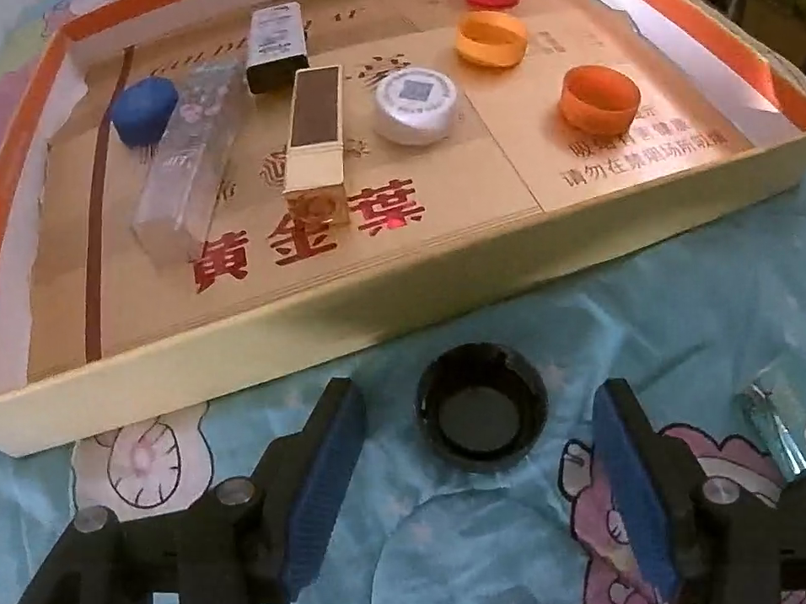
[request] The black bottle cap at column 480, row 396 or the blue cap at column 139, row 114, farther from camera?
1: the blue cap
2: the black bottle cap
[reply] 1: the blue cap
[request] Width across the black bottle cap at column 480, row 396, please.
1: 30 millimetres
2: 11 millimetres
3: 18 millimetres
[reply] 1: 30 millimetres
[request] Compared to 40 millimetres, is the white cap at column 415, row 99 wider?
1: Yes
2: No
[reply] 2: No
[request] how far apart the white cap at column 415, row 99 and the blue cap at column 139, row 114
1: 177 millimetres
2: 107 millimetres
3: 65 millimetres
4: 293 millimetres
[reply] 2: 107 millimetres
